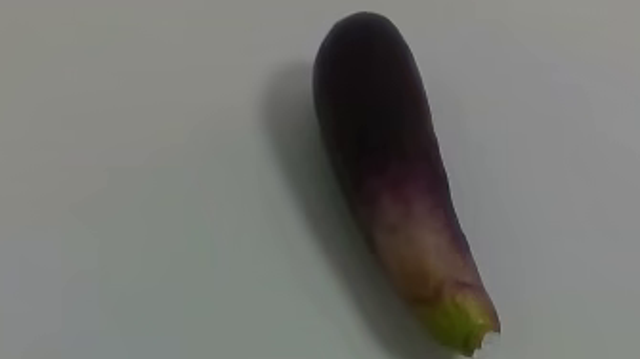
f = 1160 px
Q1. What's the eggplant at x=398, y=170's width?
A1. 37 mm

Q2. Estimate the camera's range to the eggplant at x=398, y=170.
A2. 416 mm

